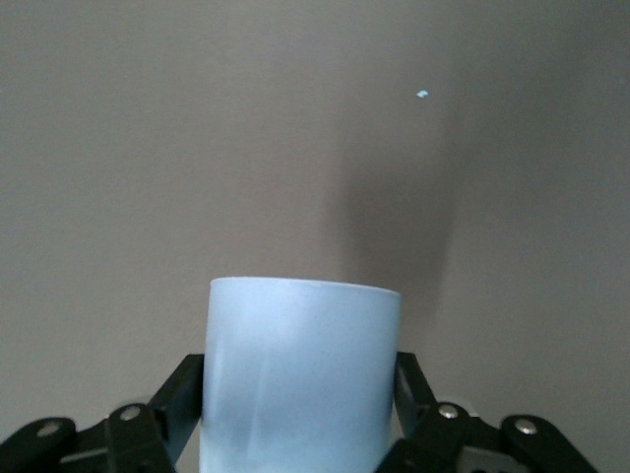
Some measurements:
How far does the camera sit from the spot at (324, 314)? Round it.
0.12 m.
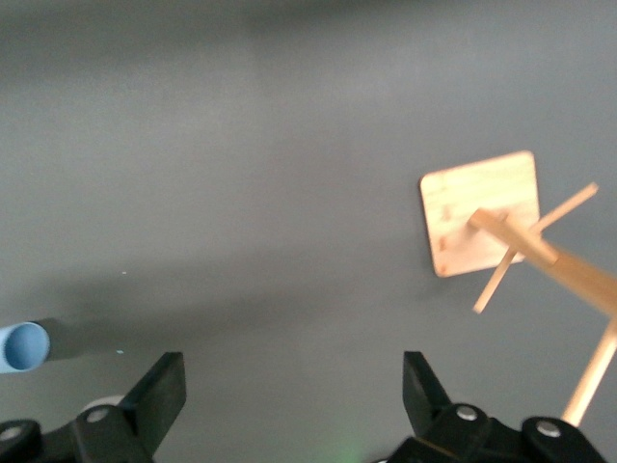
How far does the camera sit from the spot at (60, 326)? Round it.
0.64 m.
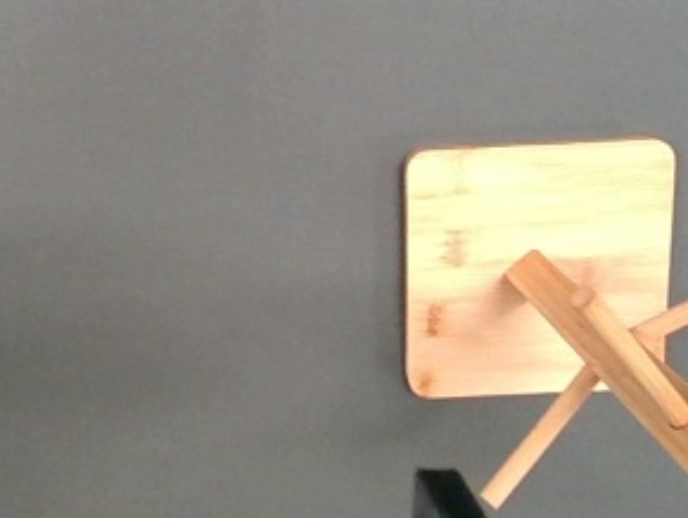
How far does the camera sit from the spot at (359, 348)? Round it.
0.61 m.
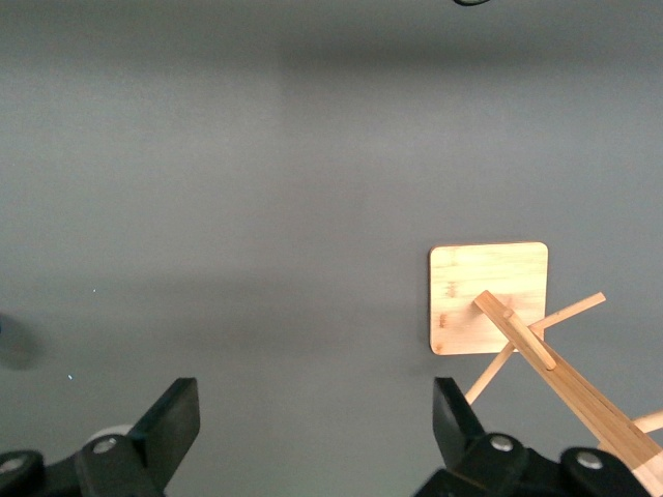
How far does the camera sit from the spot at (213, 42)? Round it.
0.52 m.
